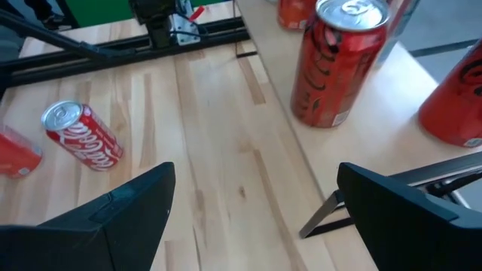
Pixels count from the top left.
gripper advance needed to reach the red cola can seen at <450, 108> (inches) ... 4.8
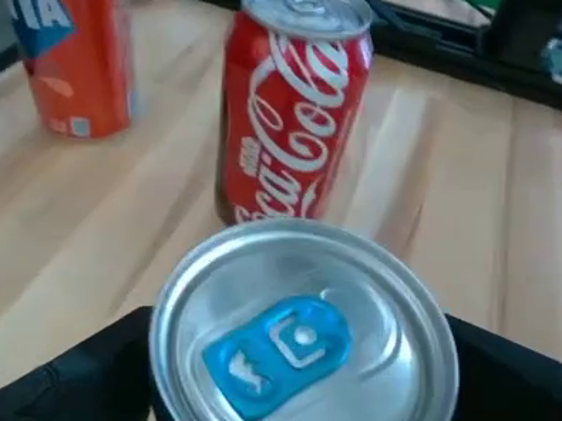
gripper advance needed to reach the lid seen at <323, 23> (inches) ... 4.1
